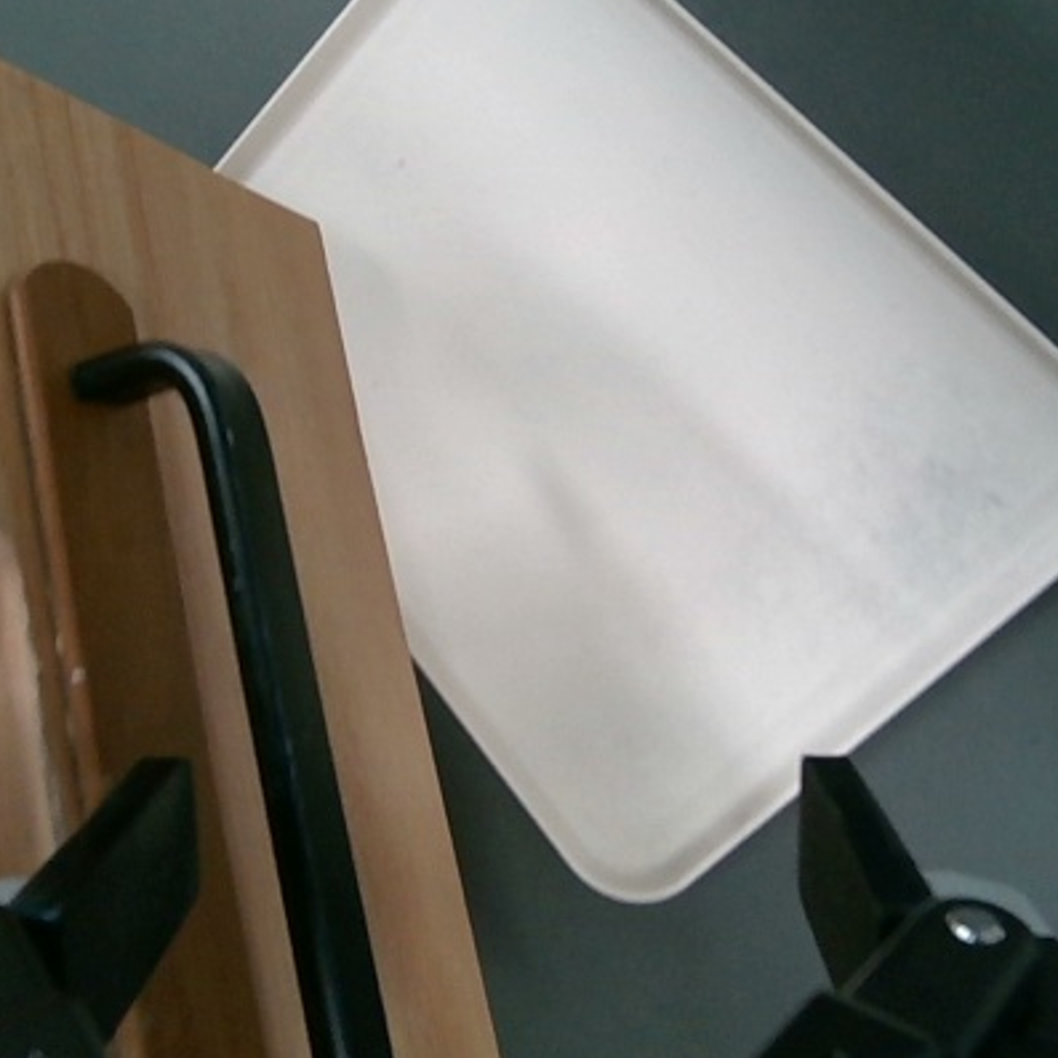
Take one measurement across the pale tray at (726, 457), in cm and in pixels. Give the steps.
Actual span ≈ 37.7 cm
Opposite edges: (288, 80), (906, 699)
Apparent span = √((906 − 288)² + (699 − 80)²) = 875 px
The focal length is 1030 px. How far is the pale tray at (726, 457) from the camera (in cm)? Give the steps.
Distance from the camera = focal length × actual span ÷ apparent span = 1030 × 37.7 ÷ 875 = 44.4 cm
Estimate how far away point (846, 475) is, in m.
0.387
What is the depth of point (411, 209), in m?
0.461
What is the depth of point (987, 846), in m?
0.364
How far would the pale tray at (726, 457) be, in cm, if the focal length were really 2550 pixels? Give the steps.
Distance from the camera = focal length × actual span ÷ apparent span = 2550 × 37.7 ÷ 875 = 109.9 cm
